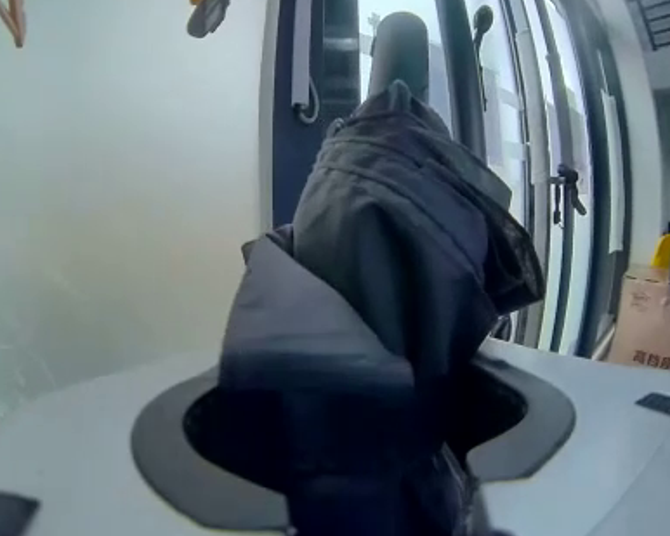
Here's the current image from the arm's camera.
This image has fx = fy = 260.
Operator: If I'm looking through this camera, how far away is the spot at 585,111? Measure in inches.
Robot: The spot at 585,111 sits about 34.2 in away.
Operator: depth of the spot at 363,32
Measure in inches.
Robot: Approximately 15.1 in.
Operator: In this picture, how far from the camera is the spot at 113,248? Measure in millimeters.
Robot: The spot at 113,248 sits about 339 mm away.
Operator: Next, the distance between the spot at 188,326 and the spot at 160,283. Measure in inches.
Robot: Around 3.3 in, point to point.
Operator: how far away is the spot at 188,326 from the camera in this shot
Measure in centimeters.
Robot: I'd estimate 41.2 cm.
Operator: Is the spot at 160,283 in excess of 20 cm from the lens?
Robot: Yes.
